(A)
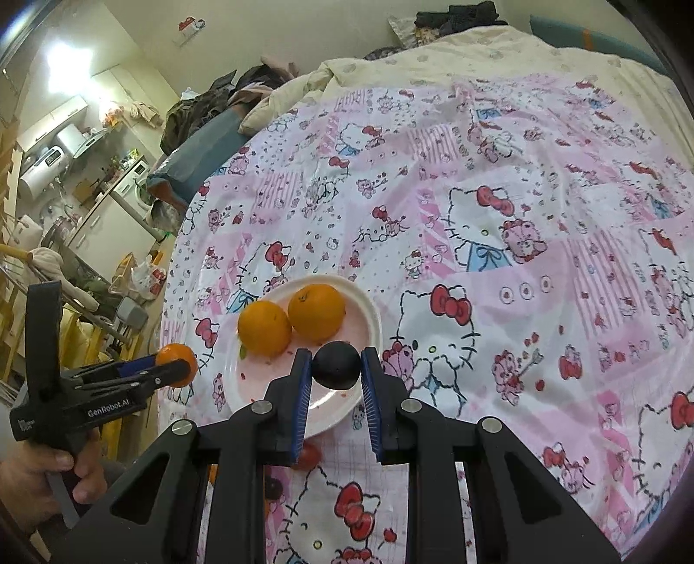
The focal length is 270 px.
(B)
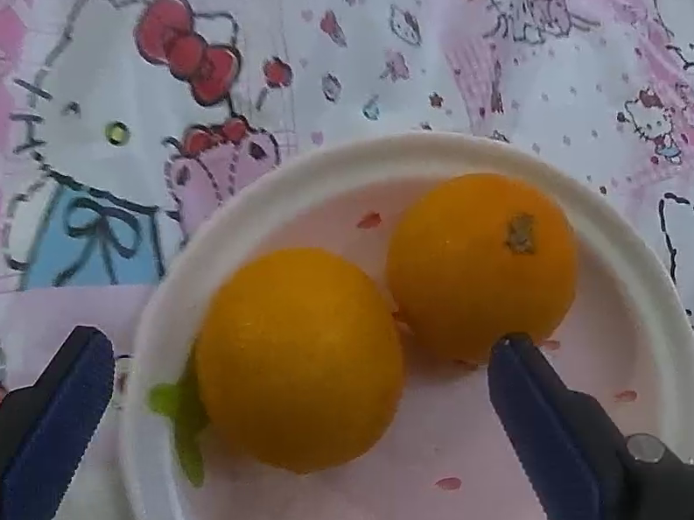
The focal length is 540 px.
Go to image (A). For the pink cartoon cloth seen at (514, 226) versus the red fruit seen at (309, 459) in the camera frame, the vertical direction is up.
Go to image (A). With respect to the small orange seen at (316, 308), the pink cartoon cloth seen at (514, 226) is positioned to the right in the frame.
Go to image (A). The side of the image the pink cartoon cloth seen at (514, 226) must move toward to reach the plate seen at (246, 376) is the left.
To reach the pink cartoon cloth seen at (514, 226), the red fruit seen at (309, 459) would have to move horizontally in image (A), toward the right.
